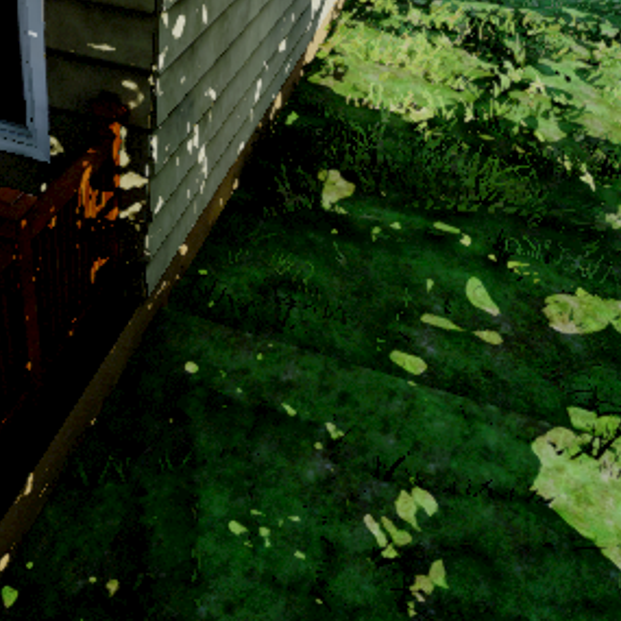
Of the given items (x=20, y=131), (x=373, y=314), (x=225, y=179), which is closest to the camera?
(x=20, y=131)

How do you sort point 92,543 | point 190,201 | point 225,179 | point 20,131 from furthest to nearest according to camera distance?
point 225,179, point 190,201, point 20,131, point 92,543

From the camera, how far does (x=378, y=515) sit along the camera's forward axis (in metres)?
3.40

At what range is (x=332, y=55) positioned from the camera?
775 centimetres

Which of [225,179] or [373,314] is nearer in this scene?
[373,314]

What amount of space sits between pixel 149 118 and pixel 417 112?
14.2 ft

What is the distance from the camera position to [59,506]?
3.04 meters

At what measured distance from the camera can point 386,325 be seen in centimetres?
448

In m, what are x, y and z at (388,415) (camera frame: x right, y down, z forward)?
(0.38, 0.56, 3.88)

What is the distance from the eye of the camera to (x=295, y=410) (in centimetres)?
376

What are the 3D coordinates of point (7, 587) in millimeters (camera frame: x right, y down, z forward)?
(-1263, 1153, 2719)

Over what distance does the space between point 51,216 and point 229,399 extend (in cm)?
152

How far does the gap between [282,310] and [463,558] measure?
1767mm

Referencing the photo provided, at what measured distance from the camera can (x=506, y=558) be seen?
11.1ft

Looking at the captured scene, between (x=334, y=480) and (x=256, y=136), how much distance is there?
313cm

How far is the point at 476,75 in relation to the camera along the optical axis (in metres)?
7.45

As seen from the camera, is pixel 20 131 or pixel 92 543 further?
pixel 20 131

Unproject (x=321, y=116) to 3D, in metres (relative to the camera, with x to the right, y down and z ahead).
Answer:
(0.05, -1.79, 6.57)

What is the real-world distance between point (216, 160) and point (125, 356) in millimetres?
1449

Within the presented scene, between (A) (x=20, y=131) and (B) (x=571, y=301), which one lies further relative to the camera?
(B) (x=571, y=301)

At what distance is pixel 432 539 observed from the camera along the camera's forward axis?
3.37 m

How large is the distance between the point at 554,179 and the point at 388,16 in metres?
4.02

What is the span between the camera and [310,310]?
445cm
